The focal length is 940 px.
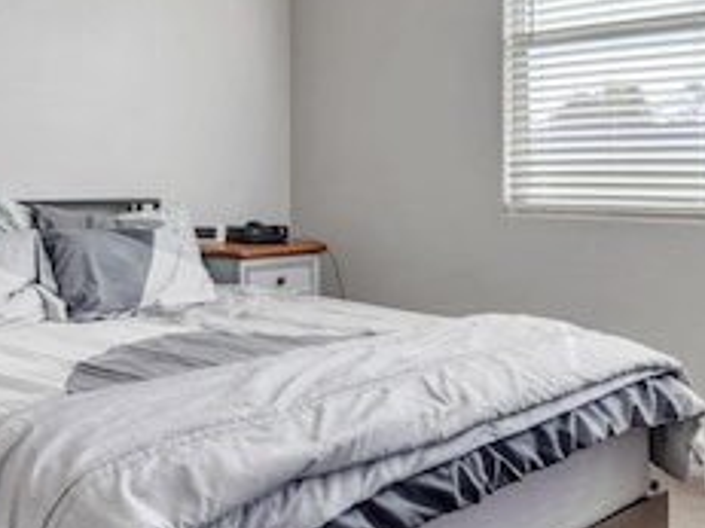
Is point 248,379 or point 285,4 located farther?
point 285,4

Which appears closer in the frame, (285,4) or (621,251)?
(621,251)

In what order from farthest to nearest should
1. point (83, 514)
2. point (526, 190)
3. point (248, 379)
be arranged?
point (526, 190), point (248, 379), point (83, 514)

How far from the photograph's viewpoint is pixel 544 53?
423 cm

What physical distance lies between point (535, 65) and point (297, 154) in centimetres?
130

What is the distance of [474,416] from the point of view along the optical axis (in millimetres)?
2017

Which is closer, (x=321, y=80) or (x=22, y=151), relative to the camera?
(x=22, y=151)

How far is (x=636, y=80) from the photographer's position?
402cm

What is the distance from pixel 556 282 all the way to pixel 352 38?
4.95ft

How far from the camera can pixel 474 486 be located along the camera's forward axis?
1987 mm

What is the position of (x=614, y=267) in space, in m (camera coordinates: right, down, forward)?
(0.98, -0.01, 4.09)

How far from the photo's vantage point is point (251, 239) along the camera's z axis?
437 centimetres

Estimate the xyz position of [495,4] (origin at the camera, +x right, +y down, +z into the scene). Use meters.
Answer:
(0.59, -1.14, 4.28)

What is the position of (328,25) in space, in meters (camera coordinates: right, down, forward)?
(-0.13, -1.21, 4.79)

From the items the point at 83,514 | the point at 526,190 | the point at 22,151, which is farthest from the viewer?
the point at 526,190

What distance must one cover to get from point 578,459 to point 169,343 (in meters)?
1.01

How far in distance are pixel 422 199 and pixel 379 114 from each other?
472mm

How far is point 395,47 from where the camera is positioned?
458 centimetres

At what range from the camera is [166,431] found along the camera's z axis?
1522mm

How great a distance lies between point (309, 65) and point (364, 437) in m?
3.43

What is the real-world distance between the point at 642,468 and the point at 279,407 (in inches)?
55.7

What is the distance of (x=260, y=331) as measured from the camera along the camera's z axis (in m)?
2.67

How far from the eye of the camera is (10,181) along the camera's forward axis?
11.7 feet
